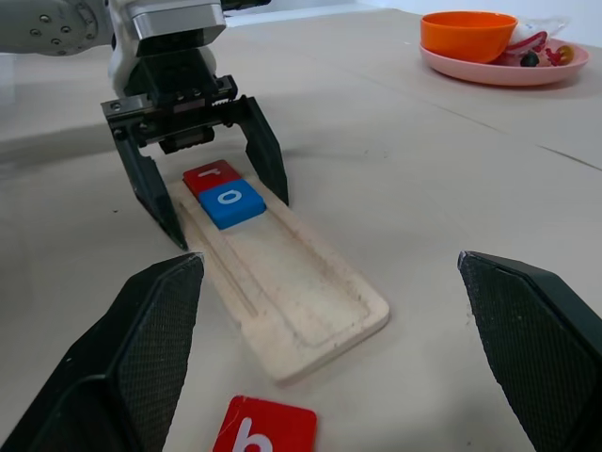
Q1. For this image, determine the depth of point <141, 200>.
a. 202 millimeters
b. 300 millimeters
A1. a

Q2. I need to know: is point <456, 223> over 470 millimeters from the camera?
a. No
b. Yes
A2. a

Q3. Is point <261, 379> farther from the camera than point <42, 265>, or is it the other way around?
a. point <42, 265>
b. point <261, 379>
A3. a

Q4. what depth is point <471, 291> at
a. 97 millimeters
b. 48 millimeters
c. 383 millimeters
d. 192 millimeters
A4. a

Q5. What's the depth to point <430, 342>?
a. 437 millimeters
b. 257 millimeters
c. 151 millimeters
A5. c

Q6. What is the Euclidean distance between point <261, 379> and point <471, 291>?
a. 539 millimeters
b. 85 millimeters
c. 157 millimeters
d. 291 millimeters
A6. b

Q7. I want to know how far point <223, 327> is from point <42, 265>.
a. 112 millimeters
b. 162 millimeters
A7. a

